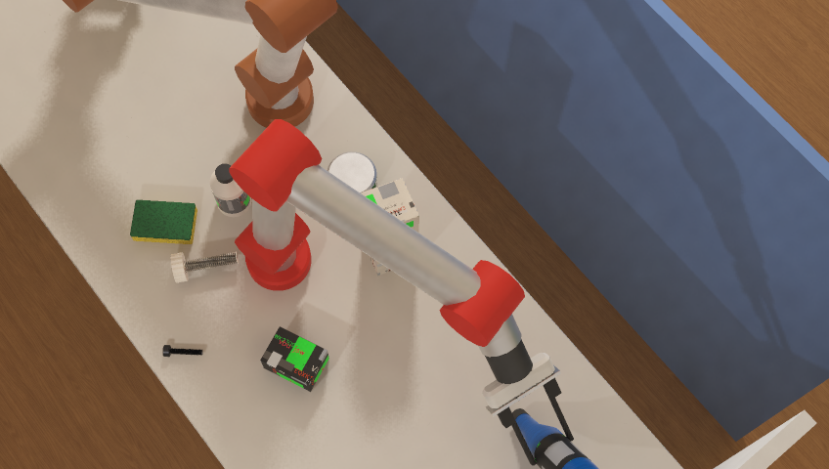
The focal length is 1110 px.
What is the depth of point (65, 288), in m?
2.476
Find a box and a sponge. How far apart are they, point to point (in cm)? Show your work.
Box: pixel (294, 359), depth: about 174.5 cm
Sponge: pixel (163, 222), depth: about 185.2 cm
Gap in the image plane: about 31.5 cm
Depth gap = 185.2 - 174.5 = 10.7 cm
Distance = sqrt(gap in the image plane^2 + depth gap^2) = sqrt(31.5^2 + 10.7^2) = 33.3 cm
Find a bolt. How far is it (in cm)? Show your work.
Pixel: (197, 264)
Opposite edges: (172, 269), (237, 256)
Span in pixels = sqrt((237 - 172)^2 + (269 - 256)^2) = 66 px
Actual span: about 10.7 cm
Depth = focal length * actual span / span in pixels = 1110 * 10.7 / 66 = 180.0 cm
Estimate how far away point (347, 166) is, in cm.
188.5
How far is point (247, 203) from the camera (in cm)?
187.2
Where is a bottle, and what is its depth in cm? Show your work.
Pixel: (550, 445)
Opposite edges: (536, 461), (561, 434)
Span in pixels = sqrt((561 - 536)^2 + (461 - 434)^2) = 37 px
Actual span: about 5.4 cm
Depth = focal length * actual span / span in pixels = 1110 * 5.4 / 37 = 162.0 cm
